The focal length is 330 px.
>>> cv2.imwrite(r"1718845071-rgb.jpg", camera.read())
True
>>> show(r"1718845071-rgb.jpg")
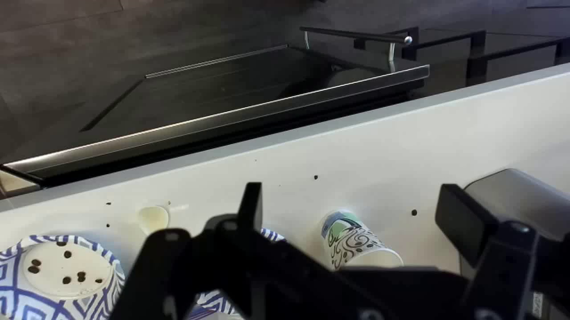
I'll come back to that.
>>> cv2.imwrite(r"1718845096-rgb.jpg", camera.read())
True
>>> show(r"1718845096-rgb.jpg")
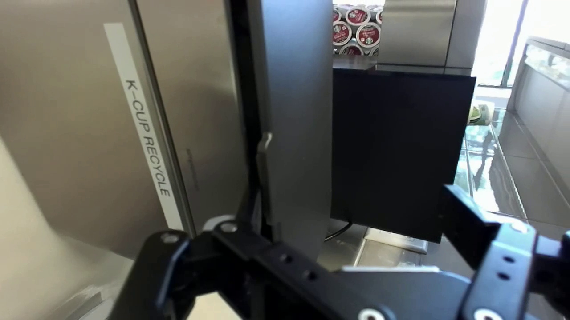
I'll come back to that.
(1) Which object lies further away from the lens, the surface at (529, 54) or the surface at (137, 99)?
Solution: the surface at (529, 54)
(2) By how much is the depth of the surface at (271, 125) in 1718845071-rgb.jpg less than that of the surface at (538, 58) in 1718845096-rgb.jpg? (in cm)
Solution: 76.2 cm
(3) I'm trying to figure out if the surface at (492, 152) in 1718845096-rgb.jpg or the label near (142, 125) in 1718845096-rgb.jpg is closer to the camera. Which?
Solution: the label near (142, 125) in 1718845096-rgb.jpg
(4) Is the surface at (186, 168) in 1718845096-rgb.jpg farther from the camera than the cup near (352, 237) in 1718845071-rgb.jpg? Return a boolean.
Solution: false
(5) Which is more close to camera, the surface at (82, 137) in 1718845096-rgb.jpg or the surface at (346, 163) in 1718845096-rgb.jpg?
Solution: the surface at (82, 137) in 1718845096-rgb.jpg
